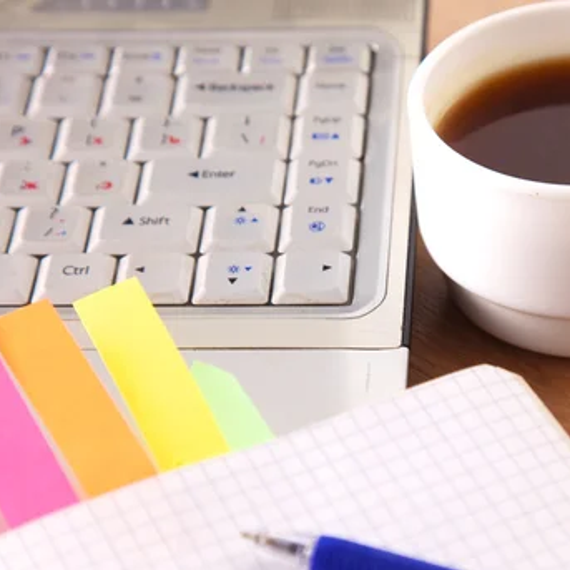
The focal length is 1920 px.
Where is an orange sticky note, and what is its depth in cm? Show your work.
Pixel: (70, 399)
Edge pixels: (12, 311), (127, 484)
Span in the image = sqrt((127 - 12)**2 + (484 - 311)**2) = 208 px
Real span ~ 4.3 cm
Distance = focal length * real span / span in the image = 1920 * 4.3 / 208 = 39.7 cm
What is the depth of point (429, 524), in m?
0.36
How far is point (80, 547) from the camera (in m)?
0.36
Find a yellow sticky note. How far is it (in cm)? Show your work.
Pixel: (150, 374)
Edge pixels: (102, 289), (198, 461)
Span in the image = sqrt((198 - 102)**2 + (461 - 289)**2) = 197 px
Real span ~ 4.1 cm
Distance = focal length * real span / span in the image = 1920 * 4.1 / 197 = 40.0 cm
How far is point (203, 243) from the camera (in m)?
0.47
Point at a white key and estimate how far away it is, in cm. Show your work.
Pixel: (213, 180)
Edge pixels: (140, 185), (283, 176)
Span in the image = sqrt((283 - 140)**2 + (185 - 176)**2) = 143 px
Real span ~ 3.6 cm
Distance = focal length * real span / span in the image = 1920 * 3.6 / 143 = 48.3 cm
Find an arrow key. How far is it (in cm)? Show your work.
Pixel: (160, 276)
Edge pixels: (118, 265), (190, 283)
Span in the image = sqrt((190 - 118)**2 + (283 - 265)**2) = 74 px
Real span ~ 1.8 cm
Distance = focal length * real span / span in the image = 1920 * 1.8 / 74 = 46.7 cm
